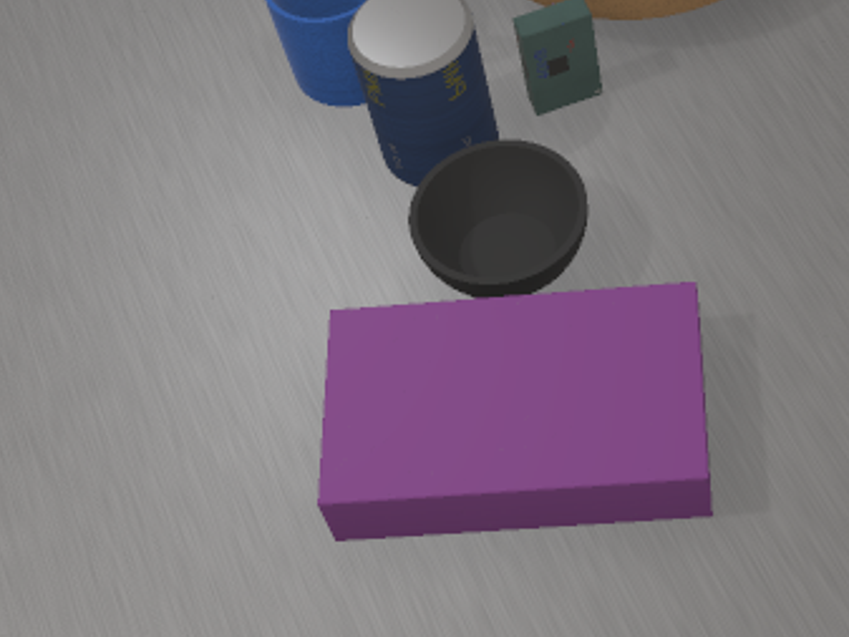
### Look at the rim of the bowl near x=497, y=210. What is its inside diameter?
~9.5 centimeters

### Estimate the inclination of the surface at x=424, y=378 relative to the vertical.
~90°

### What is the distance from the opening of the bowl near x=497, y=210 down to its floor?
~4.1 centimeters

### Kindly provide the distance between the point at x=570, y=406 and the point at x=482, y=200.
~17.8 centimeters

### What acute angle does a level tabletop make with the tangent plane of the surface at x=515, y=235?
~0°

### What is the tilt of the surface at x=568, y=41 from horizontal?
~90°

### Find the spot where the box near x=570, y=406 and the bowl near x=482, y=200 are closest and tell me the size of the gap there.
~0.5 centimeters

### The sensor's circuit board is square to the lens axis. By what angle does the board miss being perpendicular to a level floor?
~54°

